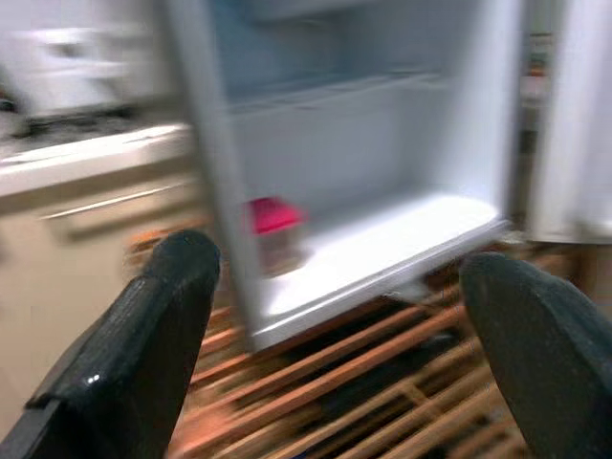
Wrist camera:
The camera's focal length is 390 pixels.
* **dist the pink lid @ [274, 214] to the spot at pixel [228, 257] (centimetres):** 12.1
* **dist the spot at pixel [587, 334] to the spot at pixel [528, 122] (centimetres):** 48.0
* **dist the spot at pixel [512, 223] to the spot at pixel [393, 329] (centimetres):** 23.7
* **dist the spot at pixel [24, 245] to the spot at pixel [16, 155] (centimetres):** 15.9
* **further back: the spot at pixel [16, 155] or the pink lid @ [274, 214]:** spot at pixel [16, 155]
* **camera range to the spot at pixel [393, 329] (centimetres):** 44.2
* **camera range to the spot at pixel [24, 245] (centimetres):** 63.2
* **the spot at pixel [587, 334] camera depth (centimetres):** 6.3
